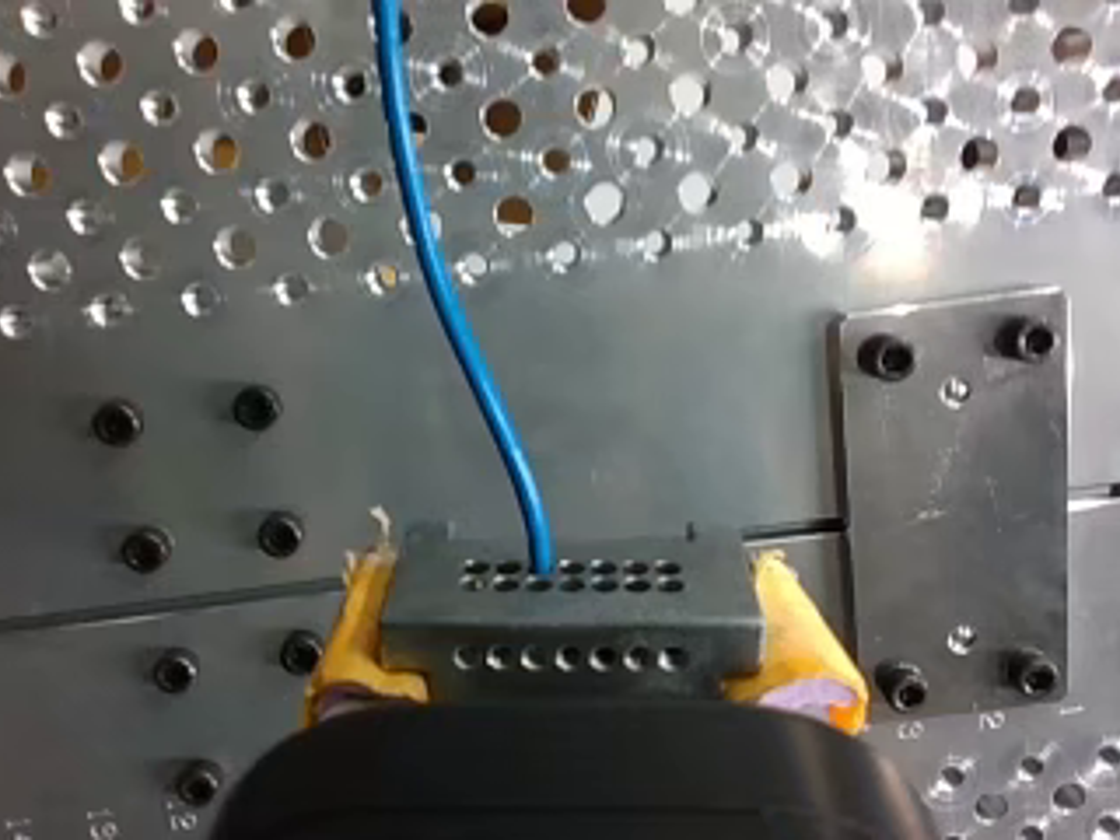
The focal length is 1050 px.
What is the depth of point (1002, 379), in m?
0.23
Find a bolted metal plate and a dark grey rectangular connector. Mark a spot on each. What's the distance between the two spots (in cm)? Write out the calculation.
Bolted metal plate: pixel (953, 428), depth ≈ 23.7 cm
Dark grey rectangular connector: pixel (638, 624), depth ≈ 10.8 cm
Gap in the image plane ≈ 8.4 cm
Depth gap = 23.7 - 10.8 = 12.9 cm
Straight-line distance = √(gap in the image plane² + depth gap²) = √(8.4² + 12.9²) = 15.4 cm
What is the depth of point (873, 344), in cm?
22.9
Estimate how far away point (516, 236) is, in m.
0.23
